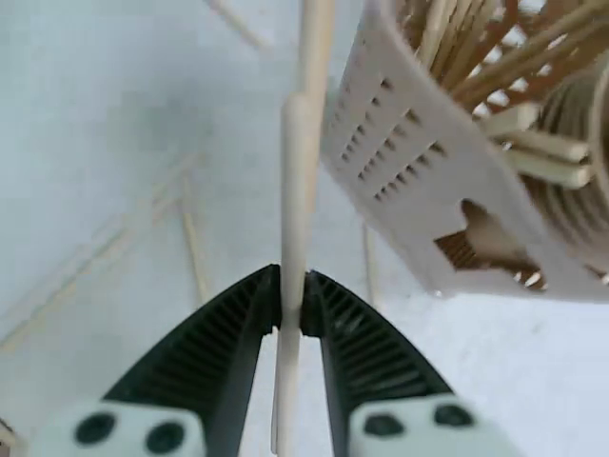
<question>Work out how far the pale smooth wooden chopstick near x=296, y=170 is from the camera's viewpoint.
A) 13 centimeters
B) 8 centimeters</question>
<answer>A</answer>
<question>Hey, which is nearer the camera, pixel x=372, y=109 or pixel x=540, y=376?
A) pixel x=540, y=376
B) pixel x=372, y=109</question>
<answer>B</answer>
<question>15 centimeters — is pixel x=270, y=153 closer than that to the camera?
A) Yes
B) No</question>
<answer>B</answer>
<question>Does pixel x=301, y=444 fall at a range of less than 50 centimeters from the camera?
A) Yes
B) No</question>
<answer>A</answer>
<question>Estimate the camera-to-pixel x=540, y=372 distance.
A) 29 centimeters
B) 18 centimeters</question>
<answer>A</answer>
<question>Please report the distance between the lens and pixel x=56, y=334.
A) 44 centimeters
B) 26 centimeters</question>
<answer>B</answer>
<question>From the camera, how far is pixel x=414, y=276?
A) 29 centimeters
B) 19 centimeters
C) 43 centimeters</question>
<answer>A</answer>
